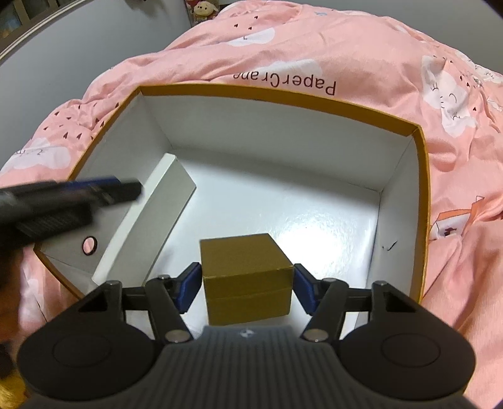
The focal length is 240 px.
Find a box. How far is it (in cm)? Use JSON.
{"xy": [247, 273], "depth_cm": 12.1}
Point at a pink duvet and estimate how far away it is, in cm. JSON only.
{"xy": [358, 57], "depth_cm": 27.4}
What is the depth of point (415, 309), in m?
0.060
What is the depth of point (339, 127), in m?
0.191
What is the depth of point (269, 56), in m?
0.350
